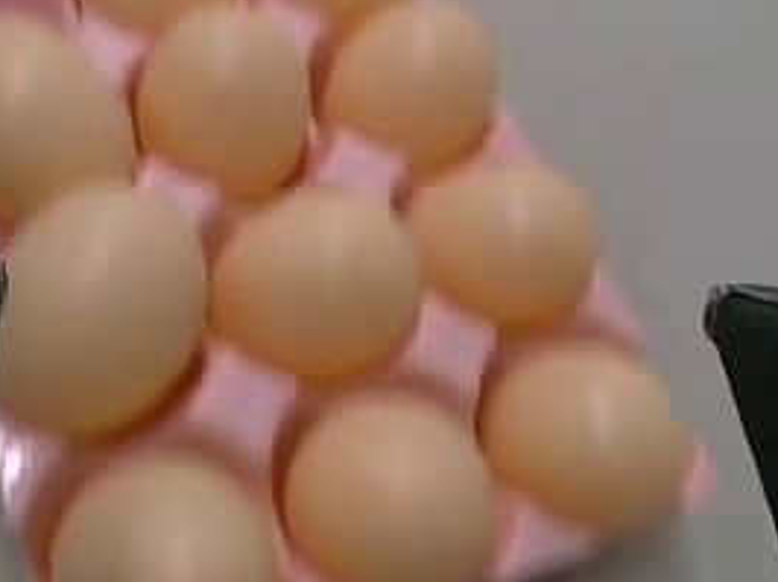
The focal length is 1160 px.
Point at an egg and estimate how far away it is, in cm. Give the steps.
Location: (103, 299)
Edge pixels: (84, 433), (119, 187)
Span in pixels = sqrt((119 - 84)**2 + (433 - 187)**2) = 248 px
Actual span ~ 4.6 cm
Distance = focal length * actual span / span in pixels = 1160 * 4.6 / 248 = 21.5 cm
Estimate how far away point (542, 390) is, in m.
0.229
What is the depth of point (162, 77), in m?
0.255
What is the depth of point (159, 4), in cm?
27.4
